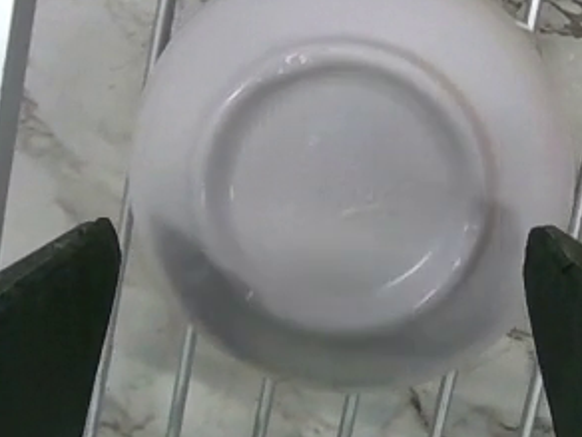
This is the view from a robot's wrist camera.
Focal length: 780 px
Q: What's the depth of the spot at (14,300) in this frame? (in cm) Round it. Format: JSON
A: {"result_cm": 11}
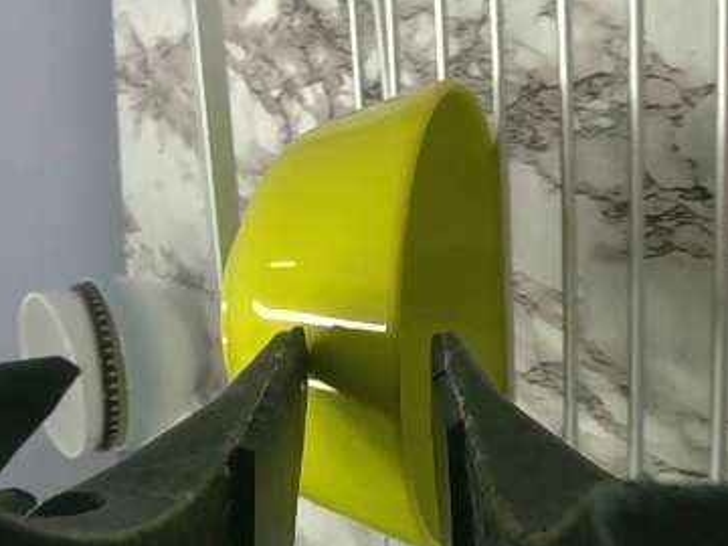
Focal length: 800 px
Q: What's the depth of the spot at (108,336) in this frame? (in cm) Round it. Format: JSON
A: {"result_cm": 50}
